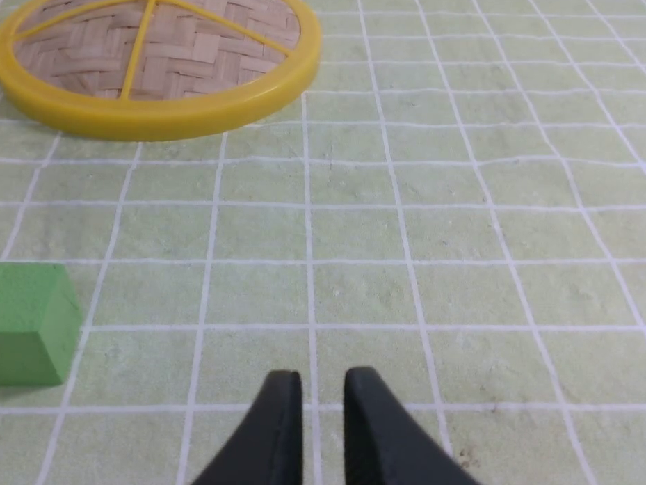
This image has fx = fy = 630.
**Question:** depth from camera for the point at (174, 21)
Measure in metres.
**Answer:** about 0.412 m

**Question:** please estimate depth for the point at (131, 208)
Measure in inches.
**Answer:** about 13.0 in

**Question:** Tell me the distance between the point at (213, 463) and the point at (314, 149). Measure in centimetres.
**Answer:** about 30.7 cm

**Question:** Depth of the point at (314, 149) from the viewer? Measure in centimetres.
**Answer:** about 37.7 cm

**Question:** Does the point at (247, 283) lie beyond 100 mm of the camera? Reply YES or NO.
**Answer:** YES

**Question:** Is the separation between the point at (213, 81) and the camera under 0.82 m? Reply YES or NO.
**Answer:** YES

